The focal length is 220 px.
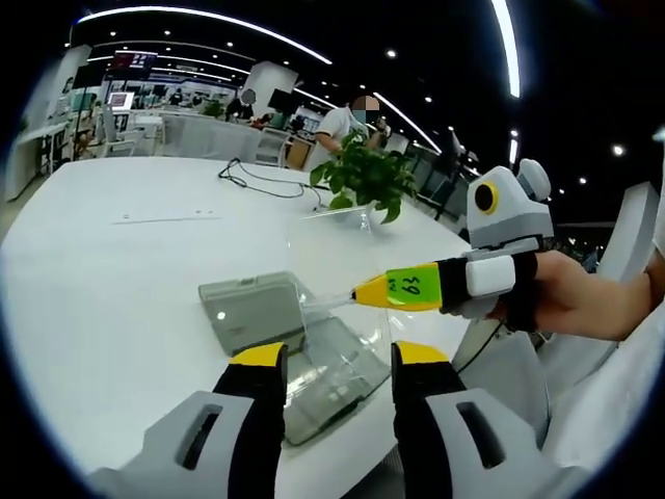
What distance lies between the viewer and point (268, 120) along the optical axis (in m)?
3.162

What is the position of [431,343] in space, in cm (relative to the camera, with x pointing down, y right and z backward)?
(19.1, 18.9, -38.0)

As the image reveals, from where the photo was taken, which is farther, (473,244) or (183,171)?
(183,171)

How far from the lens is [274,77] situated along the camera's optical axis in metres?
3.908

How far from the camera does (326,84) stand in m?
4.510

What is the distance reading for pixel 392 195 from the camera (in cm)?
63.4

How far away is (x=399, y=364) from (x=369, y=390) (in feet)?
0.555

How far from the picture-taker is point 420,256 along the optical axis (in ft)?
2.586

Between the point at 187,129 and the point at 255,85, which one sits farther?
the point at 255,85

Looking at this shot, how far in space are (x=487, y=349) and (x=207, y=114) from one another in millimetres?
3328

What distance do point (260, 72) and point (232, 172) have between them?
16.460 feet

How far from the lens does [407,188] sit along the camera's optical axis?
0.654m

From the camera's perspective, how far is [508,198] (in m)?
0.125

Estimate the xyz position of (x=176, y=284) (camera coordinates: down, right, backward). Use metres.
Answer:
(0.055, -0.246, -0.266)

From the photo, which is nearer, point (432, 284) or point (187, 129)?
point (432, 284)

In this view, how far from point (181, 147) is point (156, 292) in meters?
0.886

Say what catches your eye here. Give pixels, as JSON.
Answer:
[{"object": "clear divider", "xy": [339, 250]}]

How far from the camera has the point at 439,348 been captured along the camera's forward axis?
37.1cm
